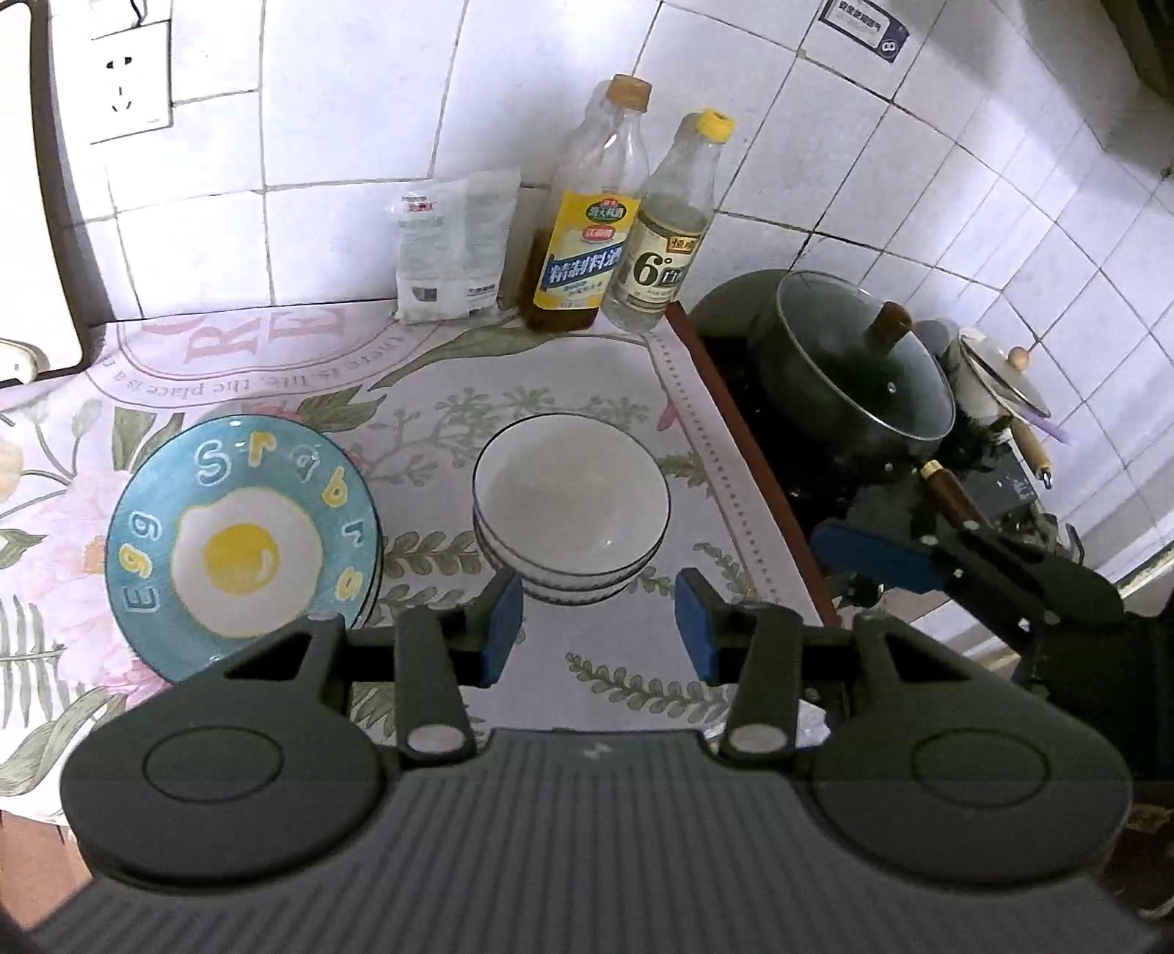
From which side should air be blown at the blue plate at (246, 525) to move it toward the photo's middle, left or right? -> left
If the robot was trying to centre the blue plate at (246, 525), did its aim overshoot to the left? -> no
